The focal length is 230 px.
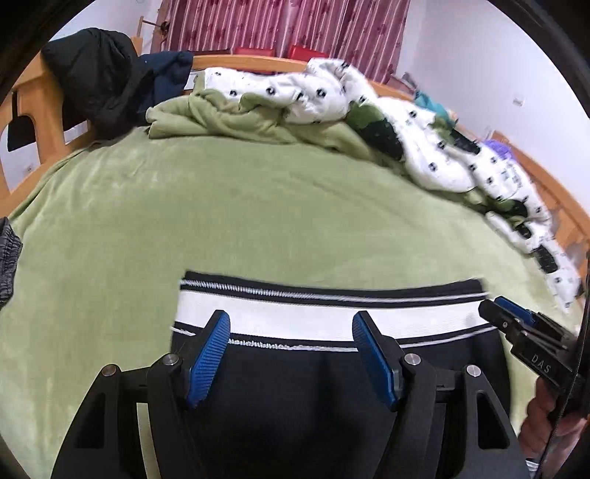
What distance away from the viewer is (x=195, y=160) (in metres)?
0.415

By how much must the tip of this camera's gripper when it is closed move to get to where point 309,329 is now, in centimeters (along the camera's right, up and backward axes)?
(1.3, -2.0, -3.2)

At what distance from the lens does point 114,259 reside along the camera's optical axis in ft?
0.700

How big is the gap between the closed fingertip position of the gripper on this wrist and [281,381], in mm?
51

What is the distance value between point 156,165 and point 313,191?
327mm

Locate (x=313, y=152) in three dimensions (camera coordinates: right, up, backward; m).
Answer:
(0.056, 0.265, -0.537)

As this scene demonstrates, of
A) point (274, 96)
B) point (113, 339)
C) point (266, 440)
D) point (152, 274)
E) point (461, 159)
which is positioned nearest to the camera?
point (266, 440)

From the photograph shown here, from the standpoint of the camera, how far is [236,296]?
0.170 meters

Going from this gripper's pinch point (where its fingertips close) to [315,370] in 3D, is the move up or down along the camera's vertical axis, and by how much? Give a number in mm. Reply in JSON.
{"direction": "down", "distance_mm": 45}

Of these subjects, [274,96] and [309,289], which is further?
[274,96]

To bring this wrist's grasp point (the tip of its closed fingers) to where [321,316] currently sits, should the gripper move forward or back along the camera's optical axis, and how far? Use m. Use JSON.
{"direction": "forward", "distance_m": 0.039}

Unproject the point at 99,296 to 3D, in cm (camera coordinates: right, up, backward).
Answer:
(-20.7, -4.3, -17.7)

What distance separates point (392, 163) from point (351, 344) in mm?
584

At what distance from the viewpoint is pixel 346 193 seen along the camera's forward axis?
1.345 ft

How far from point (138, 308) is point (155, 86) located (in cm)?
78.5

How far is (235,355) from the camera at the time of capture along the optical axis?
14.5cm

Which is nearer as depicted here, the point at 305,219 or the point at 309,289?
the point at 309,289

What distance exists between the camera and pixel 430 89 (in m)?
1.327

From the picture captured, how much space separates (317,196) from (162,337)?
319mm

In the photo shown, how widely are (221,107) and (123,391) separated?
625mm

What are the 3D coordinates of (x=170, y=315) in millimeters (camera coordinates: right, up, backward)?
(-114, -56, -188)

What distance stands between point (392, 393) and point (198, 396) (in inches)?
2.63

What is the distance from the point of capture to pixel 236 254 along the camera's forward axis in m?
0.259

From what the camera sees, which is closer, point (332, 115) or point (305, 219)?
point (305, 219)

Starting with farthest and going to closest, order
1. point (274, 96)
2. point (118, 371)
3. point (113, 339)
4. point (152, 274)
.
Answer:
point (274, 96), point (152, 274), point (113, 339), point (118, 371)

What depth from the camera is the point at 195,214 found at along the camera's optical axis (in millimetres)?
294

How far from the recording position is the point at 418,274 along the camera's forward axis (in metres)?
0.295
